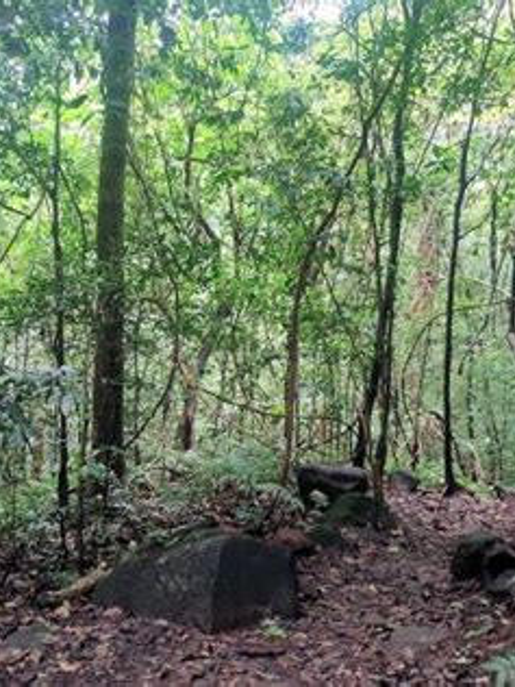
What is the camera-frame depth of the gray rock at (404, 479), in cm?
919.9
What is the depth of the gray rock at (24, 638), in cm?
456.8
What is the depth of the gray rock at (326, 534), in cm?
605.1
